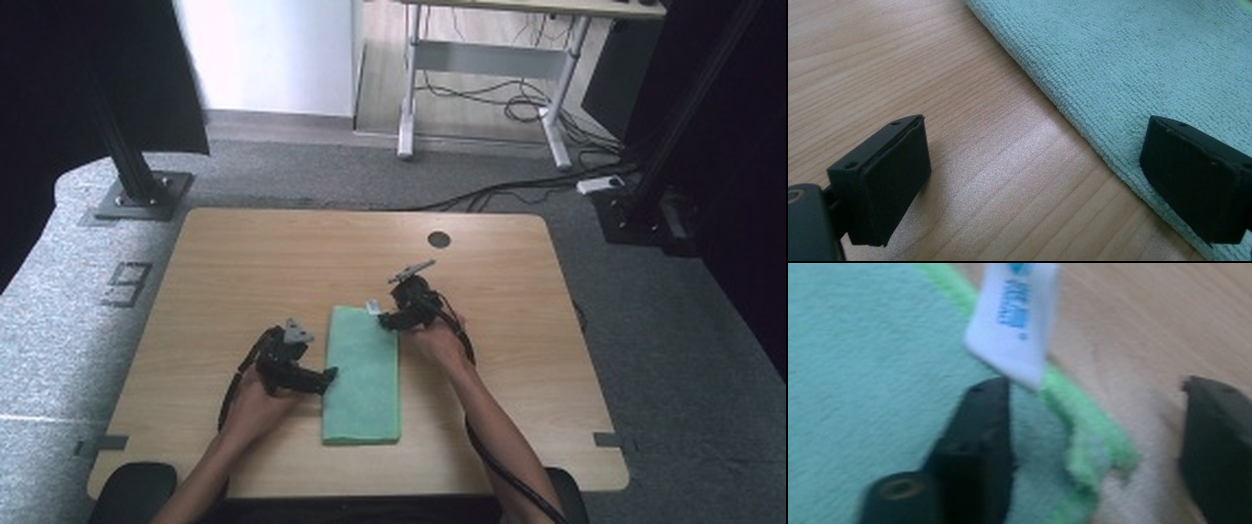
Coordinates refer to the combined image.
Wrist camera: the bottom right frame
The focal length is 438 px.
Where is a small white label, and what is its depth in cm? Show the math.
Location: (1013, 314)
Edge pixels: (977, 305), (1052, 326)
Apparent size = √((1052 − 977)² + (326 − 305)²) = 78 px
True size ≈ 1.8 cm
Distance from the camera = focal length × true size / apparent size = 438 × 1.8 / 78 = 10.1 cm
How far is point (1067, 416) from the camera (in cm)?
9.1
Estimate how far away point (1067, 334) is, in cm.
12.2
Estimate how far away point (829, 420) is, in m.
0.092
